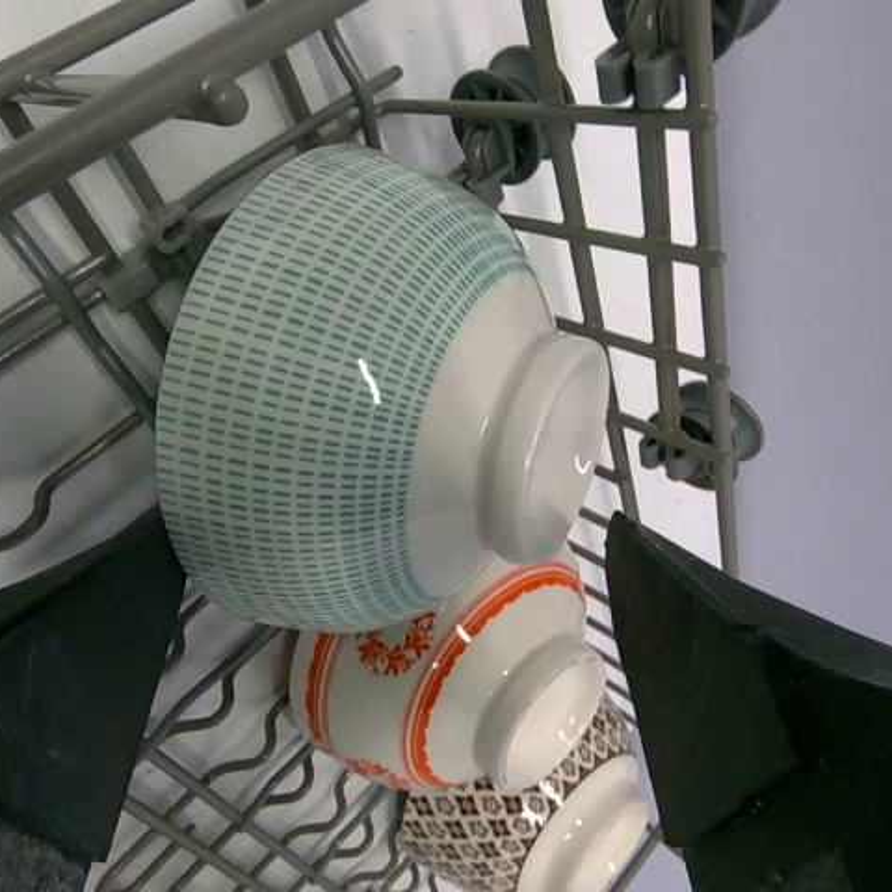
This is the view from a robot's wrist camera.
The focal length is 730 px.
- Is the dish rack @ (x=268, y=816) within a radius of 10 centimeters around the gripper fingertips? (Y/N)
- N
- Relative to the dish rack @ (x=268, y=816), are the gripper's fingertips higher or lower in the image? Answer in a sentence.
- In the image, the gripper's fingertips appear higher than the dish rack @ (x=268, y=816).
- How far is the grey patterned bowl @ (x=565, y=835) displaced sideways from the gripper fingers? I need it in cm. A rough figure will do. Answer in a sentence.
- The off-center distance of the grey patterned bowl @ (x=565, y=835) from the gripper centerline is 6 centimeters to the right.
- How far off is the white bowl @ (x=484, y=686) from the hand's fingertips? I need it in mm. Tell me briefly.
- The white bowl @ (x=484, y=686) sits 80 millimeters from the gripper's fingertips.
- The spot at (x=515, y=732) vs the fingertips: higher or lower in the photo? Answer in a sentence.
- In the photo, the spot at (x=515, y=732) appears lower than the fingertips.
